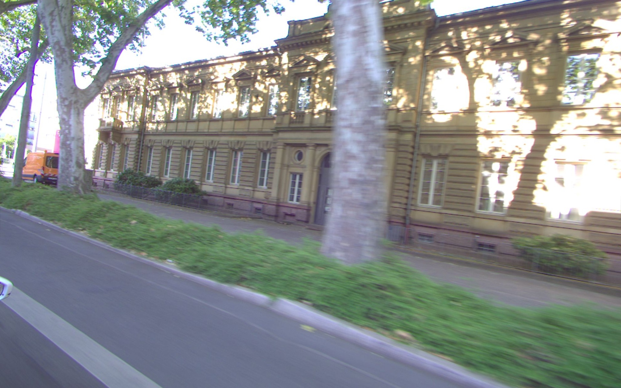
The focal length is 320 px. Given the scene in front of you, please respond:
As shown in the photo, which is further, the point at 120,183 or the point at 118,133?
the point at 118,133

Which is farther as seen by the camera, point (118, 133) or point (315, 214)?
point (118, 133)

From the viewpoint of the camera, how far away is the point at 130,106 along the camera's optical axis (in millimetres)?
27949

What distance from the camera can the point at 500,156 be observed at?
44.0ft

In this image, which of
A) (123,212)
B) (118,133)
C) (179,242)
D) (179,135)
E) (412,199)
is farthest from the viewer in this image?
(118,133)

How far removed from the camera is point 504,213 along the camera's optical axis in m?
13.5

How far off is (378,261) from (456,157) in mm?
11398

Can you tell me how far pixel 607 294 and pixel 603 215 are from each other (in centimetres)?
421

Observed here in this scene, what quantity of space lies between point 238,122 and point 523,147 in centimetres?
1628

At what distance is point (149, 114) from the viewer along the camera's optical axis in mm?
26810

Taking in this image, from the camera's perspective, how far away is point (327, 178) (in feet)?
56.6

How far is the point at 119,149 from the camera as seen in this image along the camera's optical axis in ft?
91.3

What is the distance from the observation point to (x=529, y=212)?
1269 centimetres

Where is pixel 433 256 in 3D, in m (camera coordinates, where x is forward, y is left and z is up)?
(11.14, -4.24, -1.82)

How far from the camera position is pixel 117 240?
7077 mm

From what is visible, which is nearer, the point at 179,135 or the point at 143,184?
the point at 143,184

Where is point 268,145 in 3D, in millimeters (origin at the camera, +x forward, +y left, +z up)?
(19817, 2717, 3433)

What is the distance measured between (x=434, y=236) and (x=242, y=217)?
9787 mm

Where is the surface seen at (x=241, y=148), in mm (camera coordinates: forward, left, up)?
(21104, 4681, 3458)

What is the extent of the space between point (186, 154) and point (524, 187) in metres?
21.7

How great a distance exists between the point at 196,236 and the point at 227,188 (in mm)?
15289

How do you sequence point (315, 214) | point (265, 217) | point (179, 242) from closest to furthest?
point (179, 242) → point (315, 214) → point (265, 217)

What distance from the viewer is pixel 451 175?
46.8ft
